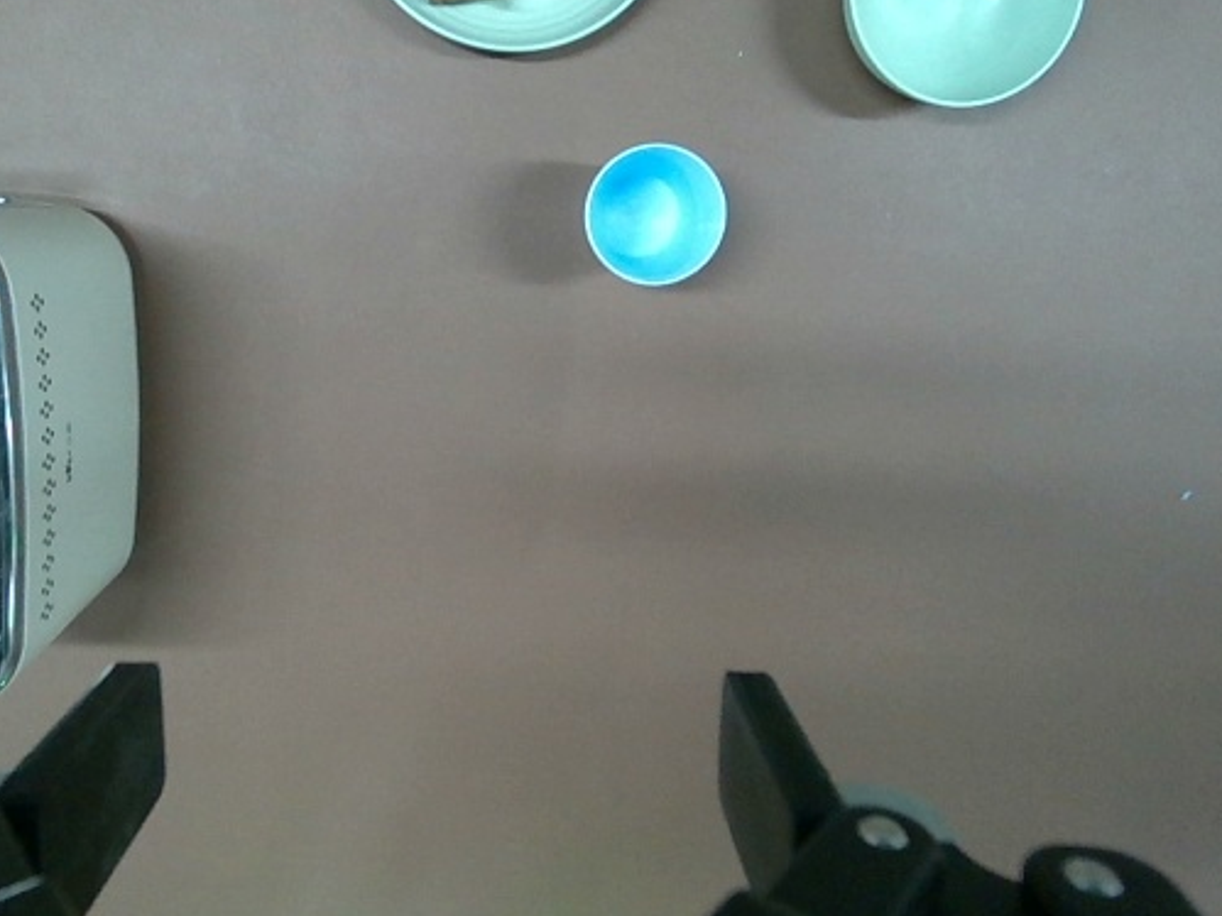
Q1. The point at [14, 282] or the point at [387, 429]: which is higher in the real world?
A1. The point at [14, 282]

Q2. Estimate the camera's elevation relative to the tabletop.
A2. 0.605m

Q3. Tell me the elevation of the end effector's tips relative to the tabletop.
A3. 0.452m

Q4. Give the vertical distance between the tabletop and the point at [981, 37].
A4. 0.019m

